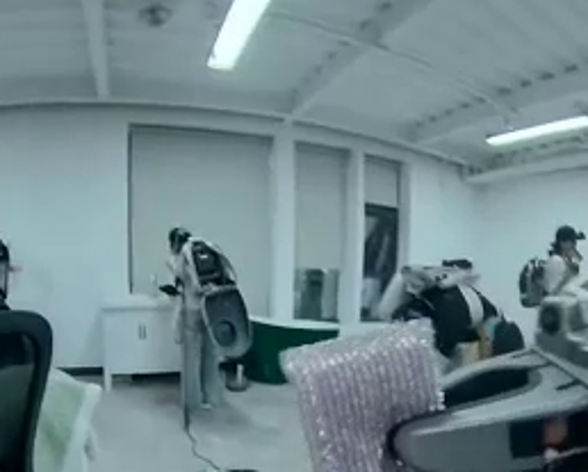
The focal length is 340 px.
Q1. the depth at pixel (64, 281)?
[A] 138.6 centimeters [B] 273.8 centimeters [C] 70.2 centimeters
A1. [B] 273.8 centimeters

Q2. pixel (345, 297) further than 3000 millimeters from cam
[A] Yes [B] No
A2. [A] Yes

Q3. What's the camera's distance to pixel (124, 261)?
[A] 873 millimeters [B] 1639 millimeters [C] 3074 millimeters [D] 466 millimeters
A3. [C] 3074 millimeters

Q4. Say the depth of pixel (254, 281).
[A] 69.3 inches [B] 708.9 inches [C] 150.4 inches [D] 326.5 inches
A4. [C] 150.4 inches

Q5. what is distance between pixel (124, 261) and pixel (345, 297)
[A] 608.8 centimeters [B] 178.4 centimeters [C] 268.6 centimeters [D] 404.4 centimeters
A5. [C] 268.6 centimeters

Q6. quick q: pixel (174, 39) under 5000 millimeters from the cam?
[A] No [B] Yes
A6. [B] Yes

